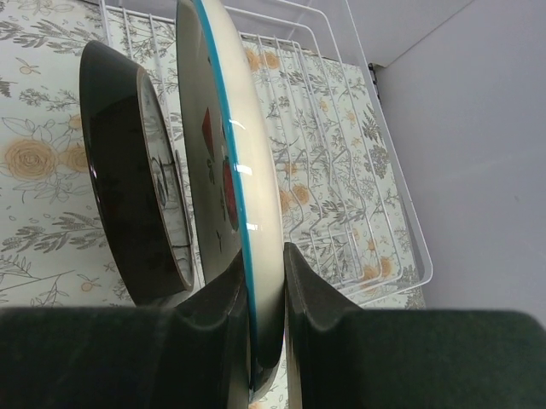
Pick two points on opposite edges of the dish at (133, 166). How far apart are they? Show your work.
Physical size ≈ 15.3 cm
Edges: (102, 44), (165, 296)
Size in the image = √((165 − 102)² + (296 − 44)²) = 260 px
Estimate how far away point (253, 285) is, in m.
0.099
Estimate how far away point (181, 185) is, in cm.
33.9
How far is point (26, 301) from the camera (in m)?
0.278
